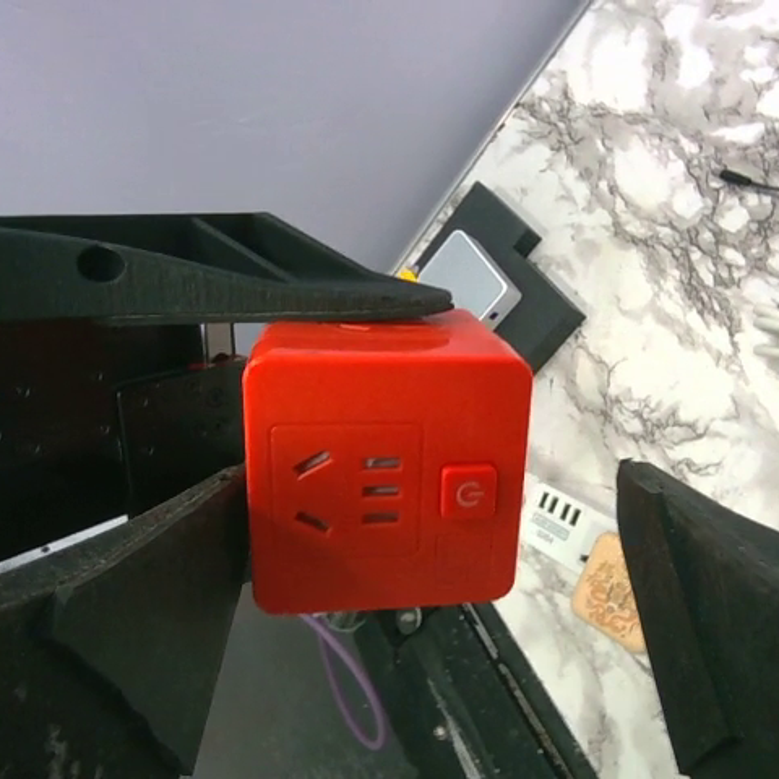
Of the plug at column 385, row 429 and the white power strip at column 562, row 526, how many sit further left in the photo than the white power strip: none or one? one
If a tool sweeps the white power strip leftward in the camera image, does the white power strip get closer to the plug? yes
